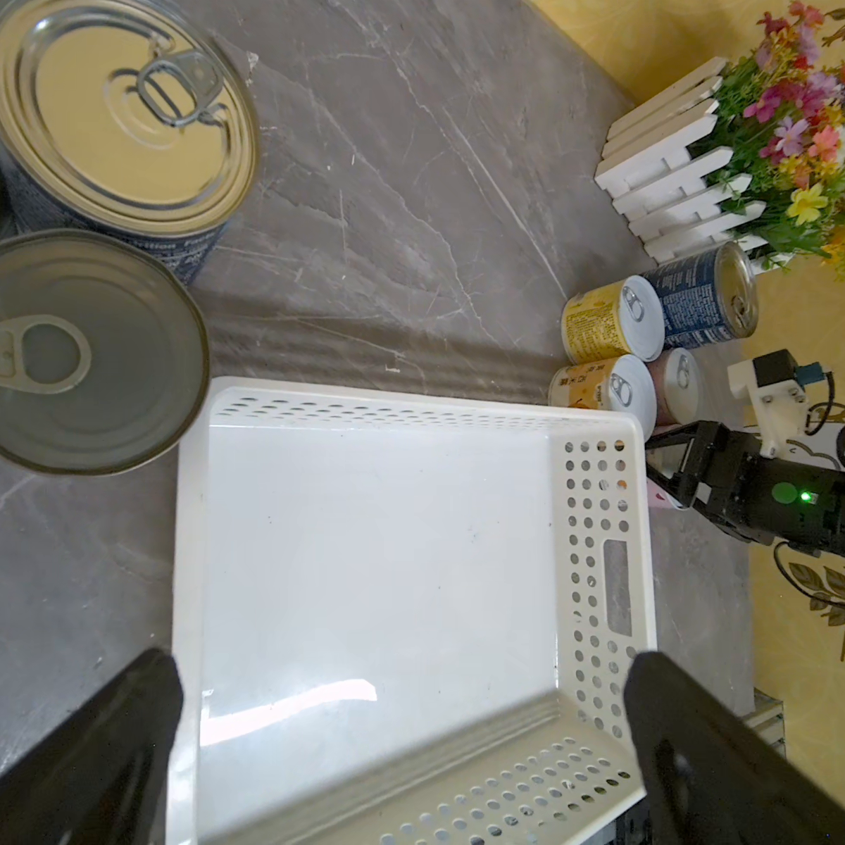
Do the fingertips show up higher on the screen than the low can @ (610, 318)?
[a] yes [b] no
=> b
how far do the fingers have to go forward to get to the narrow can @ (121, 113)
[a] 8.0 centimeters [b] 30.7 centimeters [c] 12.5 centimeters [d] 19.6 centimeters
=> c
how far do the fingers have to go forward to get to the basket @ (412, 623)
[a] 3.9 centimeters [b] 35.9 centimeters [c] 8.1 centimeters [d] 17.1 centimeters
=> d
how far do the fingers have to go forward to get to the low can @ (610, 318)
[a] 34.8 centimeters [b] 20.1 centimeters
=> a
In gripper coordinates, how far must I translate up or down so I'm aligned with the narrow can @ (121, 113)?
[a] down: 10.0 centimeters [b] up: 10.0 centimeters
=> b
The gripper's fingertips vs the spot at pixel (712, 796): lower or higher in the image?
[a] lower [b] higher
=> b
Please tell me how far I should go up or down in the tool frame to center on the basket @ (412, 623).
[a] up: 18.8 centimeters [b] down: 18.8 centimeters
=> b
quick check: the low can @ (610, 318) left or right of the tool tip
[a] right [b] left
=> a
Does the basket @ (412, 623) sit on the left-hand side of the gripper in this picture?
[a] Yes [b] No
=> b
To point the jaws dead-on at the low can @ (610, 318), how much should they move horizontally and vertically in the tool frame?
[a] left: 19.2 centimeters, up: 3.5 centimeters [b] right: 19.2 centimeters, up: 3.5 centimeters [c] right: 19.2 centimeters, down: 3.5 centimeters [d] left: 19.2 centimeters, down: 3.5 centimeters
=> c
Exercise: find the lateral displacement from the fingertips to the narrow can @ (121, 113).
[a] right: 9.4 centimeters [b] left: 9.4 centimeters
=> b
